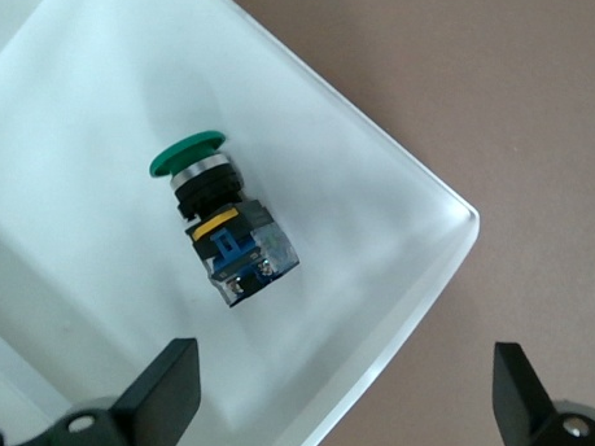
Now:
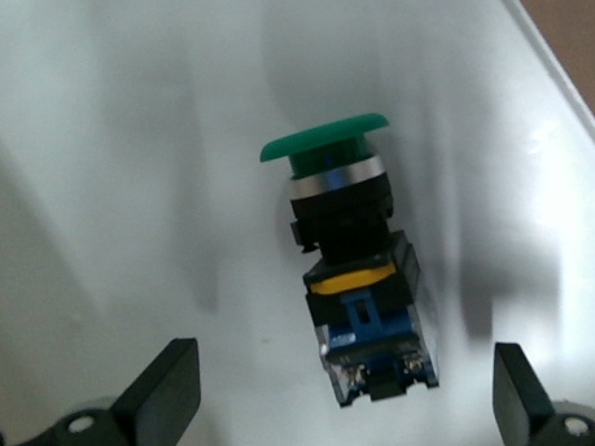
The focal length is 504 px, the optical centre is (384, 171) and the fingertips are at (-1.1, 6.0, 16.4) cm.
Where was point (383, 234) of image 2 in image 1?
[235, 198]
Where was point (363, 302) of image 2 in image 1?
[224, 236]
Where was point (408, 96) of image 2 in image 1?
[241, 117]
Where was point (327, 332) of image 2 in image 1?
[211, 263]
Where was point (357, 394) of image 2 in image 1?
[241, 299]
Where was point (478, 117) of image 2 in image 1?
[283, 118]
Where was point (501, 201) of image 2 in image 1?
[313, 165]
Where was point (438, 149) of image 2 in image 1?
[267, 144]
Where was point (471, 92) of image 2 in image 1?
[274, 105]
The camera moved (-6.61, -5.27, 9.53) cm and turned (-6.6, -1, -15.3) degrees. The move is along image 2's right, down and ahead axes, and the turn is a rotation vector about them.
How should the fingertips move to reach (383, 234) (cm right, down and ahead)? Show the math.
Match in image 1: (235, 198)
Lens distortion: small
Without the rotation = (235, 198) rotated by (6.6, 1, 15.3) degrees = (250, 101)
Parallax in x = 250 - 383 = -133 px
Pixels from centre = 250 - 384 = -134 px
Depth = (focal length · move right - pixels from centre · move ahead) / parallax = (504 · (-6.61) - (-134) · 9.53) / (-133) = (-3331.44 - (-1277.02)) / (-133) = -2054.42 / (-133) = 15.4 cm
Right of the camera = (x - centre x) · depth / focal length = (383 - 384) · 15.4 / 504 = 0.0 cm
Down from the camera = (y - centre y) · depth / focal length = (234 - 171) · 15.4 / 504 = 1.9 cm
From the fingertips = (right, down, depth) - fingertips = (0.0, 1.9, 15.4) - (-1.1, 6.0, 16.4) = (1.1, -4.1, -1.0) cm
Between the fingers? no
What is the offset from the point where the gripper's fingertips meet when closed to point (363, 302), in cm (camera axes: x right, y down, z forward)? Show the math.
Match in image 1: (224, 236)
Lens distortion: small
Without the rotation = (224, 236) rotated by (6.6, 1, 15.3) degrees = (230, 135)
Parallax in y = 135 - 302 = -167 px
Pixels from centre = 135 - 171 = -36 px
Depth = (focal length · move down - pixels from centre · move ahead) / parallax = (504 · (-5.27) - (-36) · 9.53) / (-167) = (-2656.08 - (-343.08)) / (-167) = -2313 / (-167) = 13.9 cm
Right of the camera = (x - centre x) · depth / focal length = (363 - 384) · 13.9 / 504 = -0.6 cm
Down from the camera = (y - centre y) · depth / focal length = (302 - 171) · 13.9 / 504 = 3.6 cm
From the fingertips = (right, down, depth) - fingertips = (-0.6, 3.6, 13.9) - (-1.1, 6.0, 16.4) = (0.5, -2.4, -2.5) cm
Between the fingers? no
